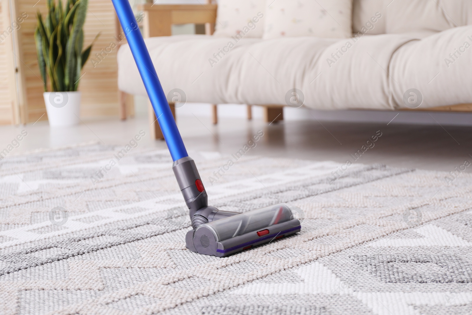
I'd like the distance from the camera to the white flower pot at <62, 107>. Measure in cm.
371 centimetres
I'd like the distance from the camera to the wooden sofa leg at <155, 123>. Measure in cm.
295 centimetres
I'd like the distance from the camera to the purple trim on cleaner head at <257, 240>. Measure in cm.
173 centimetres
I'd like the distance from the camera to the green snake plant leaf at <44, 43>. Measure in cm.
371 centimetres
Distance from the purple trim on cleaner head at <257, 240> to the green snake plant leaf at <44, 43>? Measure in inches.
92 inches
